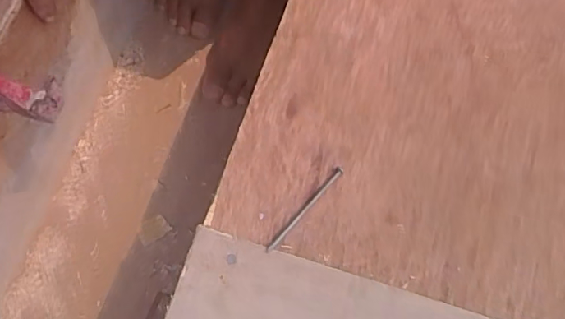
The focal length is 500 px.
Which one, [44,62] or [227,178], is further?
[44,62]

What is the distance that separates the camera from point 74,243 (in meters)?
0.524

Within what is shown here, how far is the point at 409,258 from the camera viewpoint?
33.1 cm

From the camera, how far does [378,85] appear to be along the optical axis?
14.44 inches

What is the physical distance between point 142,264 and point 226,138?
6.27 inches

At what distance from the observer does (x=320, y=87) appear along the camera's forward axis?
366mm

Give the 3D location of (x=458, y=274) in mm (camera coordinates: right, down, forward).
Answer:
(116, 75, 328)

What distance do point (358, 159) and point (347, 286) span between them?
0.088m

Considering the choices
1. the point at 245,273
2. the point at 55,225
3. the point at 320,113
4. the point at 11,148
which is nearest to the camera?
the point at 245,273

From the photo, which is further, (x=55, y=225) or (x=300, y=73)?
(x=55, y=225)

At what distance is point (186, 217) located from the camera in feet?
1.728

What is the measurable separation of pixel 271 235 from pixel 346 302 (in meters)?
0.065

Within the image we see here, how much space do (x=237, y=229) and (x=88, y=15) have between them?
291 mm

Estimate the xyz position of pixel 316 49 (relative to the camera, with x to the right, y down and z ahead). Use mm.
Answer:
(26, -82, 374)

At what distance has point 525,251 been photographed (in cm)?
33.1

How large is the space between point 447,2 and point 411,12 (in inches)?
1.21

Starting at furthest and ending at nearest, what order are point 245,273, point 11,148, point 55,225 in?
point 55,225
point 11,148
point 245,273

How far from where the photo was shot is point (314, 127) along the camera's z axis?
0.357m

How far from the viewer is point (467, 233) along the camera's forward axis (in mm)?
336

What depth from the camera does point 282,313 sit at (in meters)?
0.320

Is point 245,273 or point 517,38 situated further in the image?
point 517,38

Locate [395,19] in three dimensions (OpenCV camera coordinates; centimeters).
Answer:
(8.6, -10.7, 38.1)

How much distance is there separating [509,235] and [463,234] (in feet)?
0.101
